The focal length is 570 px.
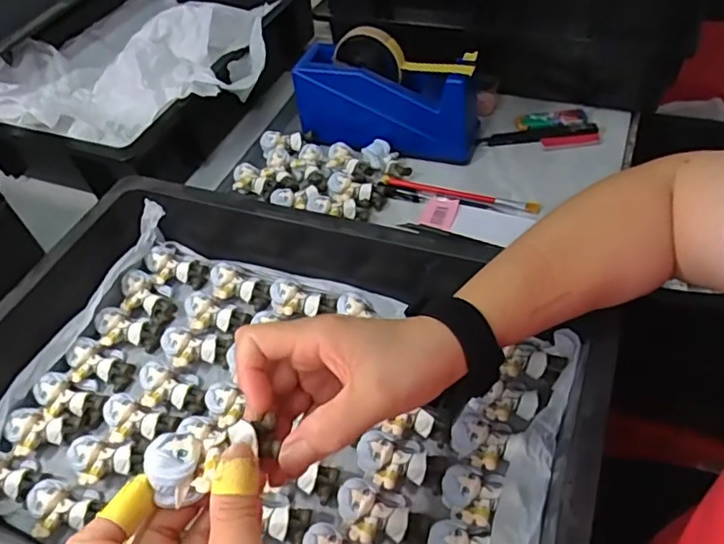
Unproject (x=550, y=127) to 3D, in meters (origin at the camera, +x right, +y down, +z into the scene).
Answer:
(0.204, -0.156, 0.611)

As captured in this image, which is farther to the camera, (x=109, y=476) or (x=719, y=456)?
(x=719, y=456)

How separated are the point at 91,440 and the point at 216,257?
0.662 ft

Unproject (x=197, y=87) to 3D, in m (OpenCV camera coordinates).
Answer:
(-0.179, -0.200, 0.615)

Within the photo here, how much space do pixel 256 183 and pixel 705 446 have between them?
0.599m

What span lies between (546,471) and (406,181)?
319mm

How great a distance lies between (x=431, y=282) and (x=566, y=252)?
16.4cm

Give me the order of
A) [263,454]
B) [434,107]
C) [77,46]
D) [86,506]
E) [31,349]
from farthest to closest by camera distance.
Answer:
[77,46] → [434,107] → [31,349] → [86,506] → [263,454]

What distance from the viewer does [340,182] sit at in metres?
0.595

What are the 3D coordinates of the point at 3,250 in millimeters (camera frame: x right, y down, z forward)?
(-335, -20, 529)

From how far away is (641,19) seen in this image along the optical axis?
53.2 centimetres

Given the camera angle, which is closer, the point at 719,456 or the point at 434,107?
the point at 434,107

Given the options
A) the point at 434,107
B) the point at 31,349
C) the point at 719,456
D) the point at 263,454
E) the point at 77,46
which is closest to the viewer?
the point at 263,454

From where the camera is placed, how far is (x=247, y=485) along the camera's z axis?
246 millimetres

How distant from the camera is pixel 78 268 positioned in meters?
0.518

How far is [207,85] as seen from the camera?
62.3cm

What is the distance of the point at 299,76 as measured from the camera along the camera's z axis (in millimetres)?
619

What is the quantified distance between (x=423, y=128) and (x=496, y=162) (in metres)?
0.085

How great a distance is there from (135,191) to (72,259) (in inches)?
3.26

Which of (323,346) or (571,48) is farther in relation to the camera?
(571,48)

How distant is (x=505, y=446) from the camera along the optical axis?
392 millimetres

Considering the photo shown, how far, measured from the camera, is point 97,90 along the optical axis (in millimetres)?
679

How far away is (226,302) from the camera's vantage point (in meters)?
0.520
